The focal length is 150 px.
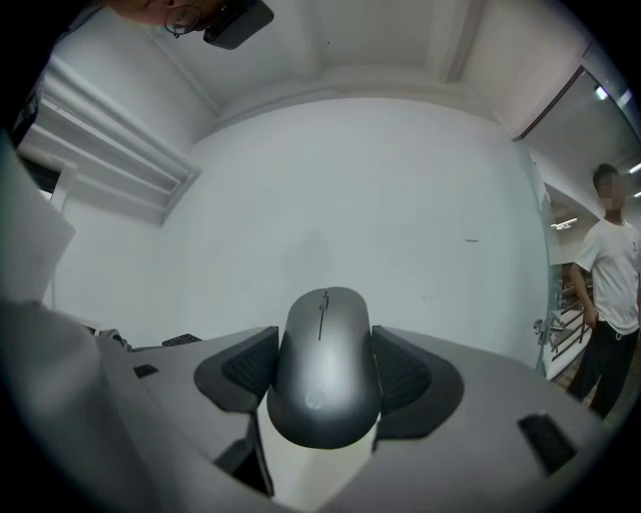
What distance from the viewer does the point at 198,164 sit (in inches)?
39.71

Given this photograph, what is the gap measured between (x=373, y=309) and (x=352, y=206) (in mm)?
493

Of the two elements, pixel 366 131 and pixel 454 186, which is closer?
pixel 454 186

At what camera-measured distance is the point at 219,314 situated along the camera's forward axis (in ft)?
2.563

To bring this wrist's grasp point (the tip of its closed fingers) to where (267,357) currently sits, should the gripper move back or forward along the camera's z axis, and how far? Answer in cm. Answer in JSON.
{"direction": "back", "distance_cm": 3.1}

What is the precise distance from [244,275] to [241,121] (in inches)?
52.22

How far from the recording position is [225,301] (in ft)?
2.570

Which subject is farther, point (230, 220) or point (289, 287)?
point (230, 220)

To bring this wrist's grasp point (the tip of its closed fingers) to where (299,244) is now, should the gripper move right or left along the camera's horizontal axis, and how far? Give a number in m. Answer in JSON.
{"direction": "left", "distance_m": 0.101}

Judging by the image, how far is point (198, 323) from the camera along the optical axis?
2.645 feet

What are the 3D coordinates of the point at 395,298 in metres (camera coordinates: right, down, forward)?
(0.330, 0.197, 0.629)

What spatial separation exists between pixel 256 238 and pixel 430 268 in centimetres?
88.9

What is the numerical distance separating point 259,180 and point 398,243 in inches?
33.64

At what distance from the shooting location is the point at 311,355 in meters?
0.075

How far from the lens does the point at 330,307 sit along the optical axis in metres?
0.097

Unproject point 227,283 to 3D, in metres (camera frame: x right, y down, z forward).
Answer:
(-0.548, 0.167, 0.794)

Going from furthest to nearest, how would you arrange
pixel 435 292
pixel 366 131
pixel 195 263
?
1. pixel 195 263
2. pixel 366 131
3. pixel 435 292

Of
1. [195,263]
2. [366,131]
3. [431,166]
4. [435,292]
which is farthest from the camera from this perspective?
[195,263]

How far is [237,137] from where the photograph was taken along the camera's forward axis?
951mm

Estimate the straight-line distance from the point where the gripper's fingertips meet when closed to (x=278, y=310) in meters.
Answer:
0.686

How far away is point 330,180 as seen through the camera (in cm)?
75.3

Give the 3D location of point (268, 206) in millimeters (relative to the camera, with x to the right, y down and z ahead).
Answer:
(-295, -266, 800)

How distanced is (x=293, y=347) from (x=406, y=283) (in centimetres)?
68.1

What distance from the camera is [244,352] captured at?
5.7cm

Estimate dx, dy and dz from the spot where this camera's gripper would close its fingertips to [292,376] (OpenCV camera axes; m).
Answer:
(-0.009, 0.014, -0.037)

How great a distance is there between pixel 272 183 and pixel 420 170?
2.722 feet

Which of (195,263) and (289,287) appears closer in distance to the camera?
(289,287)
